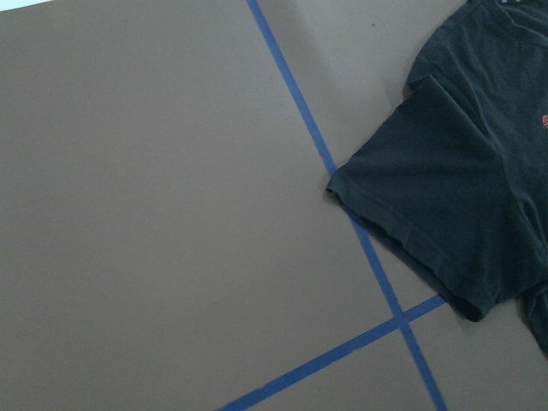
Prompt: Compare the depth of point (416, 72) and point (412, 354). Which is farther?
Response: point (416, 72)

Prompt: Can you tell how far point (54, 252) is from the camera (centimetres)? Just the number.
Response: 31.8

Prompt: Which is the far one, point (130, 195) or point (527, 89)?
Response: point (527, 89)

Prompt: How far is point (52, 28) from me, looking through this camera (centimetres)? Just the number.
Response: 37.0

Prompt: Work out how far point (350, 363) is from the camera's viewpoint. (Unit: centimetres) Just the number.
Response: 33.6

